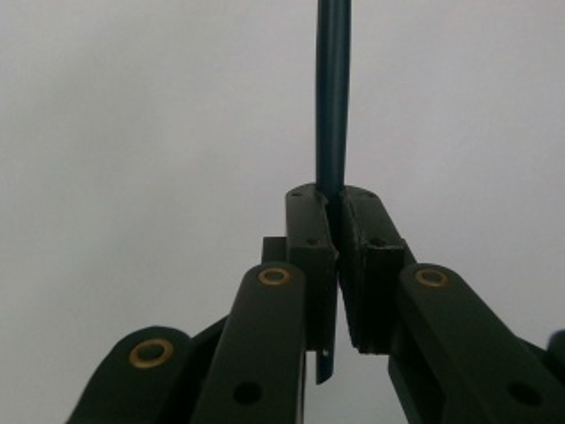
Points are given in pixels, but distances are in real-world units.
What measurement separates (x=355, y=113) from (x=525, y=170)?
93mm

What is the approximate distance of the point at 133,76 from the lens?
0.204 metres

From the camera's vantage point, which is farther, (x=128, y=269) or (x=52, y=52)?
(x=52, y=52)

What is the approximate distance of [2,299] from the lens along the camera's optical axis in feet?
0.588

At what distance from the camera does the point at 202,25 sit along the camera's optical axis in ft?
0.691

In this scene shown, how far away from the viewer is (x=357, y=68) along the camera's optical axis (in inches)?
8.13

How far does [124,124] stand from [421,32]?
16.9cm

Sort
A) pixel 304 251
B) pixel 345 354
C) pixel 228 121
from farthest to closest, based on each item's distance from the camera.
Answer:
1. pixel 228 121
2. pixel 345 354
3. pixel 304 251

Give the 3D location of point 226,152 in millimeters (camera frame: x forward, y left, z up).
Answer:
(196, 28, 30)

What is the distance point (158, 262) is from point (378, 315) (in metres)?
0.132

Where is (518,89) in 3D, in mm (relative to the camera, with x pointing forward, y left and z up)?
(205, -129, 67)

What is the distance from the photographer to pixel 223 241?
18.7 centimetres

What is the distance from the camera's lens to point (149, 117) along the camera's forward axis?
199 millimetres

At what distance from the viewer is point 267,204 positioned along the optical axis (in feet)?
0.626

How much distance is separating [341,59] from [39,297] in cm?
17.6

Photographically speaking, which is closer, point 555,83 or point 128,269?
point 128,269

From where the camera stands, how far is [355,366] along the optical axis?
0.575 feet

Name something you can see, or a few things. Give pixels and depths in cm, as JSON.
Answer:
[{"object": "brush handle", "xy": [334, 98], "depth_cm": 8.2}]
